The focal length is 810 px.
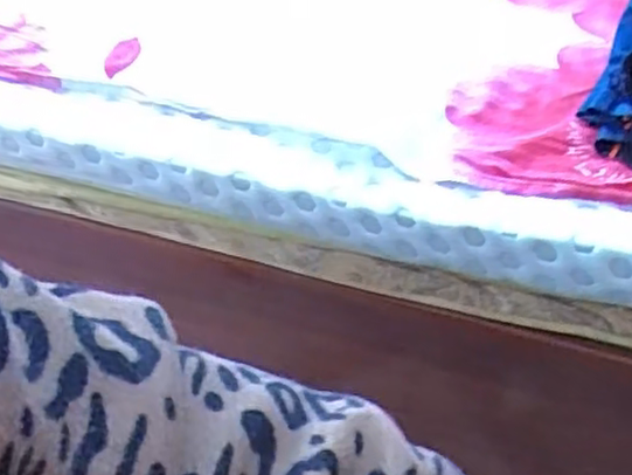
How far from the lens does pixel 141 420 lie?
0.15 metres

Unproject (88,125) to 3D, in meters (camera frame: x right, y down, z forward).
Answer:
(-0.201, -0.097, 0.732)

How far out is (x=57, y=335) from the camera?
0.522 ft

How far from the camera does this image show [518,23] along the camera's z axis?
0.79 metres

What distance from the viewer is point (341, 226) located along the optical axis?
0.64 meters

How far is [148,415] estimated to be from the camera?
0.505 ft

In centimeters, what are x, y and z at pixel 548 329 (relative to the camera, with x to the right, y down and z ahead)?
(19.1, 7.6, 65.0)

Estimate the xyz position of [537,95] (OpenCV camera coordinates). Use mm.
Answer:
(183, -115, 668)

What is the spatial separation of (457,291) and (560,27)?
274 mm

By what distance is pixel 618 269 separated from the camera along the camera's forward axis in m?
0.57

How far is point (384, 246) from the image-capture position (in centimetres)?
64.2

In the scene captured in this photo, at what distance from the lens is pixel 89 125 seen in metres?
0.73

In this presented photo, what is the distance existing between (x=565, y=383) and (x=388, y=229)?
21.1cm

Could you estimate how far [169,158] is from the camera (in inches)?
26.68
